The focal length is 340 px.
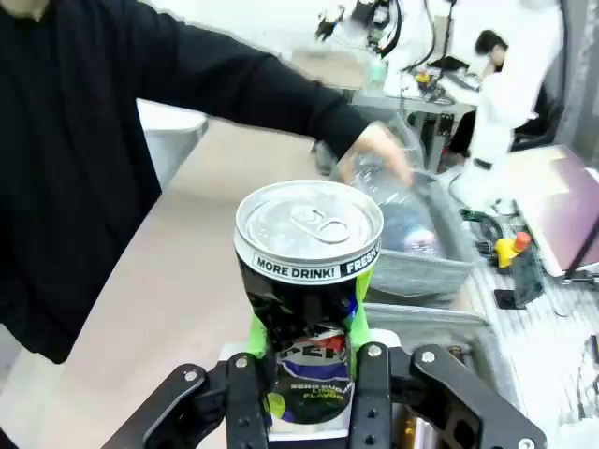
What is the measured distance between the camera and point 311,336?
11.5 centimetres

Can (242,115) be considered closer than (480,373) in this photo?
No

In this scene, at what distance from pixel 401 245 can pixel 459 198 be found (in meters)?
0.509

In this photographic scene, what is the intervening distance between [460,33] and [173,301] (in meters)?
3.364

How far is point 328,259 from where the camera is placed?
0.098 meters

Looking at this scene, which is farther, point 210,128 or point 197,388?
point 210,128

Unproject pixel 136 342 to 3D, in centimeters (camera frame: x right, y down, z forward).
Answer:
(-22.3, 15.4, 40.9)

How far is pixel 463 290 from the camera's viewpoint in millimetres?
513

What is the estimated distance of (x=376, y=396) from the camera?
8.4 cm

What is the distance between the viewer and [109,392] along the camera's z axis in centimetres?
34.5

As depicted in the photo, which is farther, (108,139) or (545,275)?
(545,275)

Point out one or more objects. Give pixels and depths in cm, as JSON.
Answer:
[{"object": "black can", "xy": [309, 310], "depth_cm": 10.6}]

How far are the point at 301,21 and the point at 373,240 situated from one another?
11.312ft

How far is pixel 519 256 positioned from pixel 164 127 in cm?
106.2

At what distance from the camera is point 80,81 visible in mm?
387

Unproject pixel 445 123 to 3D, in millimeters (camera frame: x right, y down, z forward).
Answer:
(881, -649, 1867)

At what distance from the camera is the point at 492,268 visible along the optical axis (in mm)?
746

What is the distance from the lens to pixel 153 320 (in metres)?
0.441
